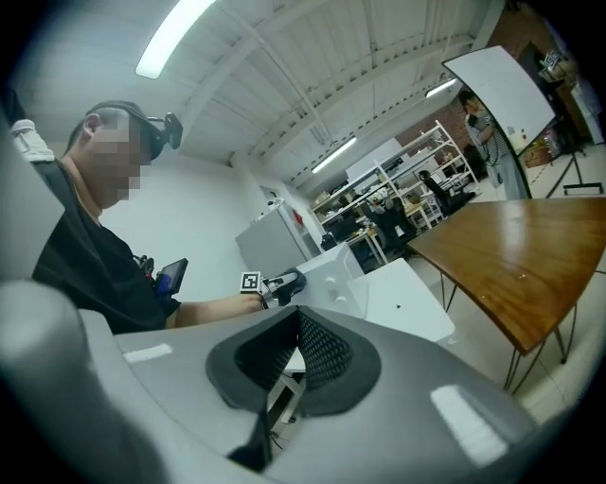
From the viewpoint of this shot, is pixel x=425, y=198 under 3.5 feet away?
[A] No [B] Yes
A

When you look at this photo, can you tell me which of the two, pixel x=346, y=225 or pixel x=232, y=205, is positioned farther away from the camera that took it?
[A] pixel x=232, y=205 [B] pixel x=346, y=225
B

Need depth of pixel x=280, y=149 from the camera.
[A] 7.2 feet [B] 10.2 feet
A

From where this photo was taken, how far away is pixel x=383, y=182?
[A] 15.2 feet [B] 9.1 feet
B

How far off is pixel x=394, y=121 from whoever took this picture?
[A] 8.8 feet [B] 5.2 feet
A

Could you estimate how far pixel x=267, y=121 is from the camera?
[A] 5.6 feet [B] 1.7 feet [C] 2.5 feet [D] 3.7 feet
A

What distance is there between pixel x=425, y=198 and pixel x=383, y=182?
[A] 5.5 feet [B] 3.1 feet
B

